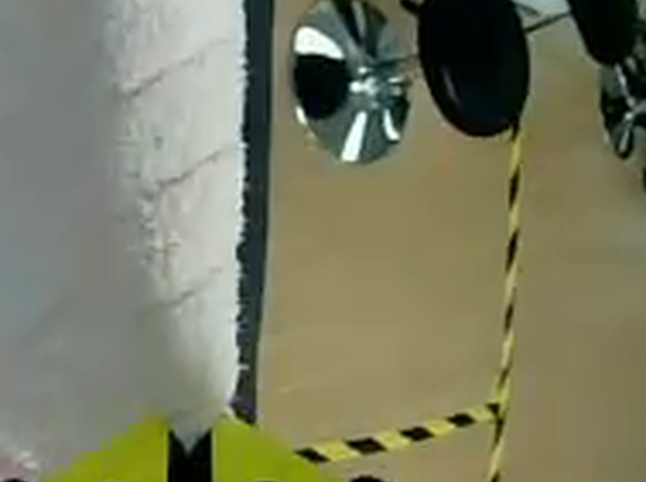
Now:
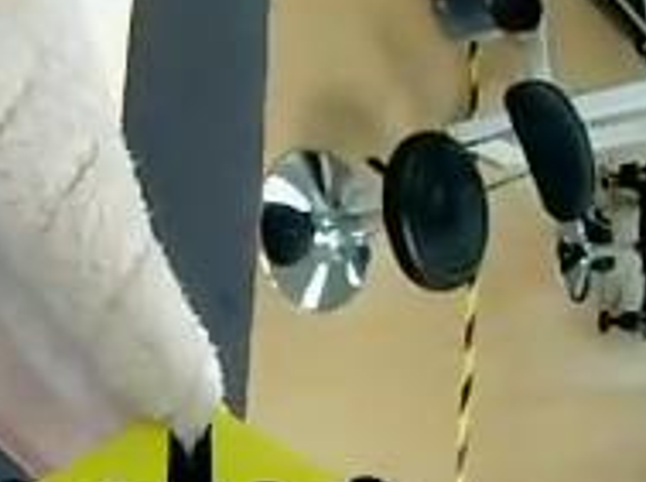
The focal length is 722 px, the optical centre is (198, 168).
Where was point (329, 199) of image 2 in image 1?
[364, 46]
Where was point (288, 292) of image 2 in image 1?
[327, 144]
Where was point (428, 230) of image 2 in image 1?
[468, 76]
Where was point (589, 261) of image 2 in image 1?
[633, 116]
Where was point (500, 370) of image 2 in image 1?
[545, 227]
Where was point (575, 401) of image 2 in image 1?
[622, 261]
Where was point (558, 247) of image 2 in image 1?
[602, 100]
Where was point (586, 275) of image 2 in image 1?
[630, 130]
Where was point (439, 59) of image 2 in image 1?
out of view
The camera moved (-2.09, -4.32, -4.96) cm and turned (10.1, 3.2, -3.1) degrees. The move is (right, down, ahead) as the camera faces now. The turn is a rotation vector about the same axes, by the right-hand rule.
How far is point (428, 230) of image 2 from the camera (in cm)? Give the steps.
Same point in image 1: (468, 76)
Lens distortion: too large to triangulate
Depth by eye ≈ 125.9 cm
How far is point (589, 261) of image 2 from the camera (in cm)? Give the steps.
Same point in image 1: (633, 116)
Lens distortion: too large to triangulate
Depth by eye ≈ 219.8 cm
